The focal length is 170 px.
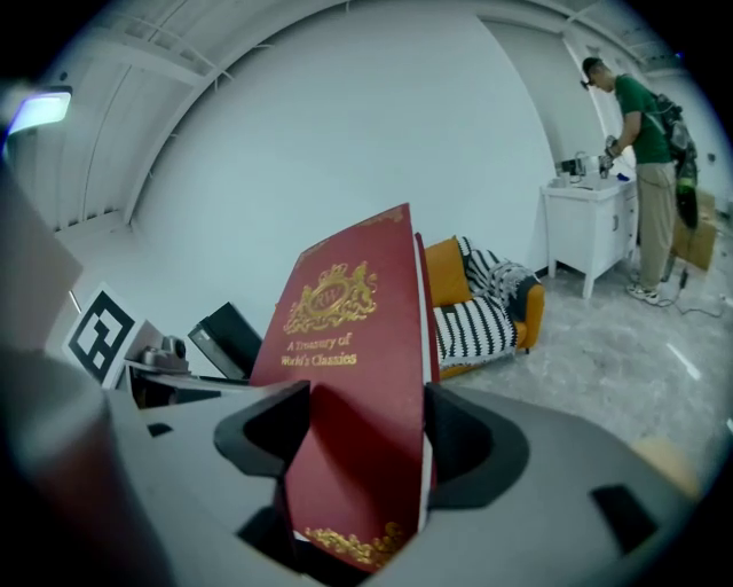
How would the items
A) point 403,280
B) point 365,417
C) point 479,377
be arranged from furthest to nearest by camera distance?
point 479,377, point 403,280, point 365,417

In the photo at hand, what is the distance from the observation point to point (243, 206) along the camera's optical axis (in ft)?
3.375

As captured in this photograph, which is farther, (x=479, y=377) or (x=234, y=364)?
(x=234, y=364)

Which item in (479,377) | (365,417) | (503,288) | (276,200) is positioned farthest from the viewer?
(276,200)

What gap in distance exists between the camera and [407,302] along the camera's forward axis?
0.382 ft

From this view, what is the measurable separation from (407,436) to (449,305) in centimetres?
101.7

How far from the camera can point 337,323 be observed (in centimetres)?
13.0

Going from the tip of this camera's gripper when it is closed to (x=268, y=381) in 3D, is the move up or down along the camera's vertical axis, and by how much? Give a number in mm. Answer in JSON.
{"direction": "down", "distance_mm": 22}

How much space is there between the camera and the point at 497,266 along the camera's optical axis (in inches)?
31.50

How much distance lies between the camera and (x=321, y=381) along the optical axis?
11.4cm

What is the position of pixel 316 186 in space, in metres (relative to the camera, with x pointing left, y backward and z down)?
(0.340, -0.987, -0.716)

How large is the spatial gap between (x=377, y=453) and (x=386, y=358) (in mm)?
58

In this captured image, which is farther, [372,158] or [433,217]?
[433,217]

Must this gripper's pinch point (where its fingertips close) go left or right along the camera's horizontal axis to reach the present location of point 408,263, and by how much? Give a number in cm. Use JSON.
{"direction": "right", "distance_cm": 3.7}

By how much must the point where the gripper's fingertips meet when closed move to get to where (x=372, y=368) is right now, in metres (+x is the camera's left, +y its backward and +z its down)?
(-0.009, 0.001, -0.007)

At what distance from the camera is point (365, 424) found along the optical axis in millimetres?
91

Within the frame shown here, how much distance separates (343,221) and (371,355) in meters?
1.139

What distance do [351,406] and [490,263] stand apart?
1.069 metres

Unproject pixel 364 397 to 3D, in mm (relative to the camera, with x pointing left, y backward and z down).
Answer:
(3, -99, 62)

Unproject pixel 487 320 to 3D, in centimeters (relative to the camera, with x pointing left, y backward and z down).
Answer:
(-59.6, -77.2, 12.0)

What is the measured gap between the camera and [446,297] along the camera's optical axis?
96.5 cm

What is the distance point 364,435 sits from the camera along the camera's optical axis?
0.089m

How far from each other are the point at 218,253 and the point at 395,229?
1.717 metres

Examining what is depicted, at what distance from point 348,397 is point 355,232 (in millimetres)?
153

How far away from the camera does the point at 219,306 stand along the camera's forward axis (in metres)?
1.449

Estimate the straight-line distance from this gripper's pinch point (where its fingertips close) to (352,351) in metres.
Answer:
0.018
